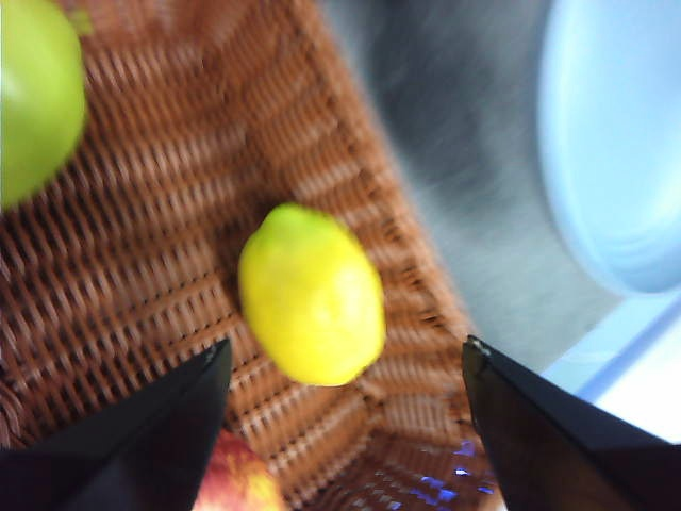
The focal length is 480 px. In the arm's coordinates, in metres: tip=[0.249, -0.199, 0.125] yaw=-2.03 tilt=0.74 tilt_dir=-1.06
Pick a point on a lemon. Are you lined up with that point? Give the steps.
Lemon: pixel (311, 295)
Where the gripper would land if lowered vertically: (275, 358)
Offset right in the picture ≈ 0.009 m
Offset up in the picture ≈ 0.023 m
Picture right, in the arm's axes = (cos(yaw), sin(yaw)) = (cos(-2.03), sin(-2.03)) = (-0.443, -0.896)
Picture up, in the arm's axes = (-sin(yaw), cos(yaw)) = (0.896, -0.443)
Move = offset right × picture right + offset up × picture up = 0.009 × (-0.443, -0.896) + 0.023 × (0.896, -0.443) = (0.017, -0.018) m
New position = tip + move = (0.249, -0.199) + (0.017, -0.018) = (0.266, -0.217) m
Length of the move = √(0.017² + (-0.018)²) = 0.025 m
Lined up (within 0.02 m)? 0.025 ≥ 0.02, so no
